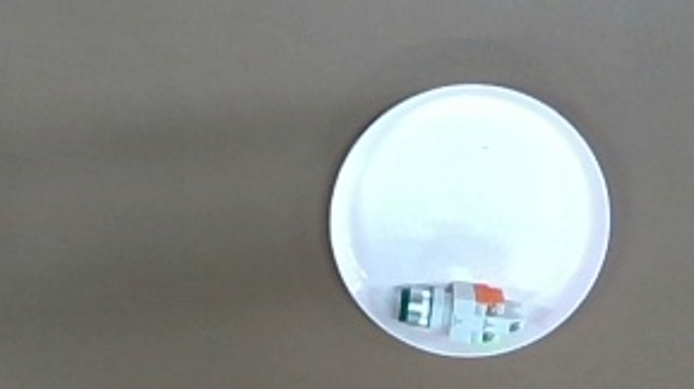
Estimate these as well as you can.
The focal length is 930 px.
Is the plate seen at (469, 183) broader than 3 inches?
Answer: Yes.
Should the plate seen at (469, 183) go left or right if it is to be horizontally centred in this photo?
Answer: left
